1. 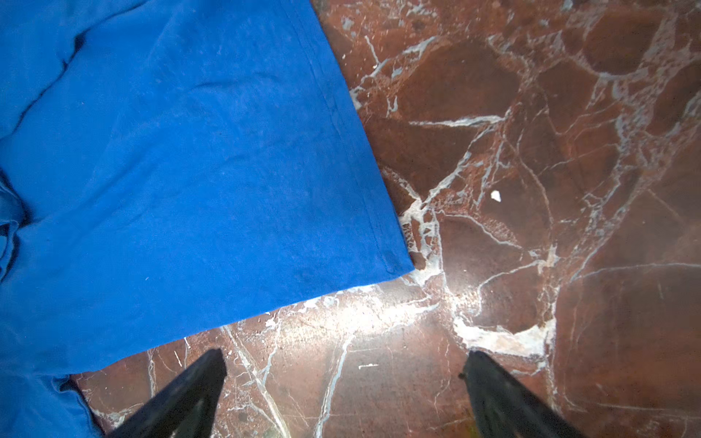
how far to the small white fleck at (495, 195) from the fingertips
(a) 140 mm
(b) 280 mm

a

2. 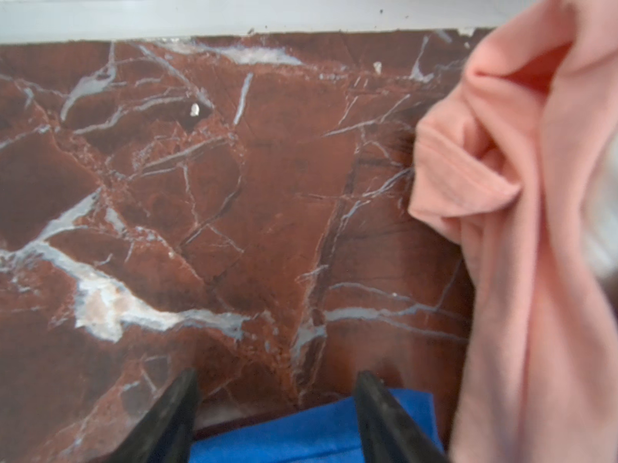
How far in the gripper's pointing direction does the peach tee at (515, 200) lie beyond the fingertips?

13 mm

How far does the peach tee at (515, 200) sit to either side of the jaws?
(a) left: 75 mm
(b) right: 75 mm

b

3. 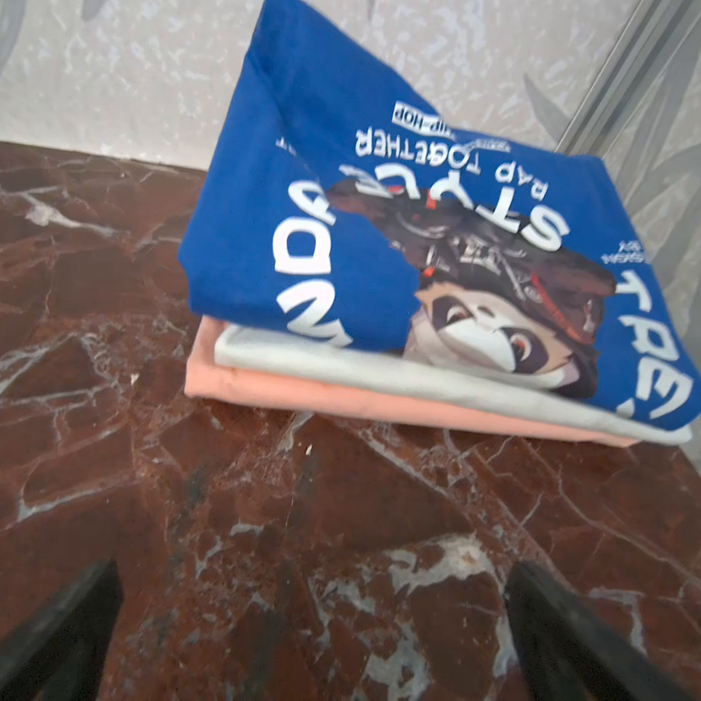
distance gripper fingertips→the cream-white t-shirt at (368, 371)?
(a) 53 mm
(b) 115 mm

b

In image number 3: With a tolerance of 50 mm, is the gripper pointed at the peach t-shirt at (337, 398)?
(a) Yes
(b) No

a

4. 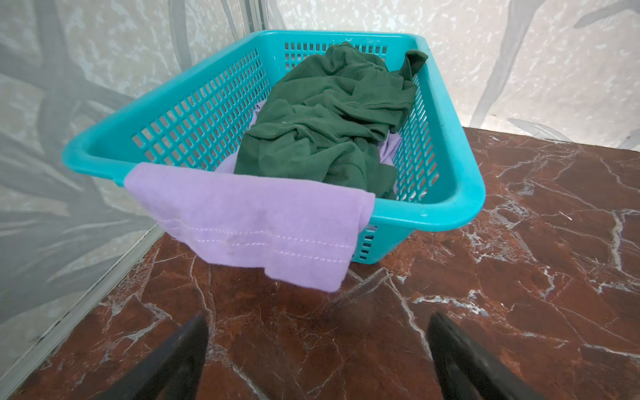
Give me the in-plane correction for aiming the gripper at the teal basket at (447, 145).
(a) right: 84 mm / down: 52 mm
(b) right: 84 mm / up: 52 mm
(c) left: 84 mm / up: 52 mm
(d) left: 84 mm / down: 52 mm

b

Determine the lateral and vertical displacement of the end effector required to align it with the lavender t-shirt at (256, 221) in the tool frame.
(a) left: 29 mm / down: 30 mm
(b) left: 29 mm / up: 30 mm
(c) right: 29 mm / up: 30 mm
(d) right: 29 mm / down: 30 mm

b

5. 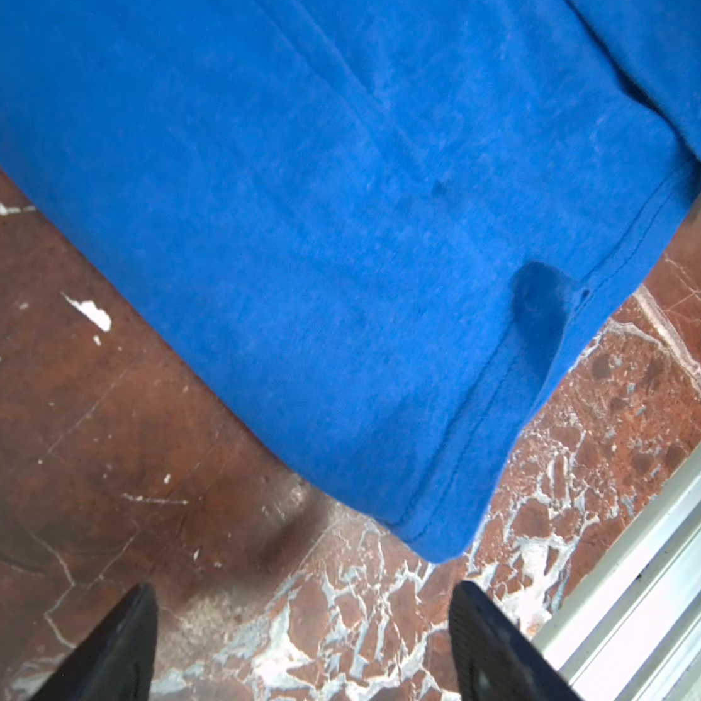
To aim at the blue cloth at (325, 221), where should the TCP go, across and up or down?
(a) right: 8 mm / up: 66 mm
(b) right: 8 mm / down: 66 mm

a

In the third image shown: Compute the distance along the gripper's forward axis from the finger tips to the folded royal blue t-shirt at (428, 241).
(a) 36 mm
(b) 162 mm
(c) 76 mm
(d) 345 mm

b

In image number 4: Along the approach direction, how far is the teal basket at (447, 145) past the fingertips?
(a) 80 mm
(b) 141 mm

a

